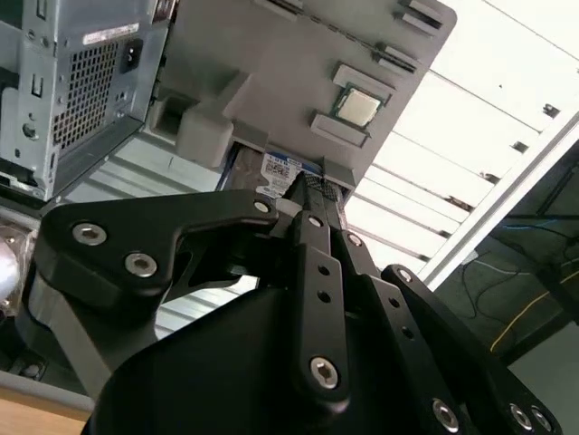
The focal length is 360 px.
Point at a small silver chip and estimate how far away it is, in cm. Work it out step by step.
Pixel: (358, 108)
Edge pixels: (341, 100), (375, 116)
Size in pixels = √((375 - 341)² + (116 - 100)²) = 38 px
Actual size ≈ 3.5 cm
Distance from the camera = focal length · actual size / size in pixels = 360 · 3.5 / 38 = 33.2 cm
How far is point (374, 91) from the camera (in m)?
0.320
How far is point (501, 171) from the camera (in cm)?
37.4
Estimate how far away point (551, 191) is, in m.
1.256
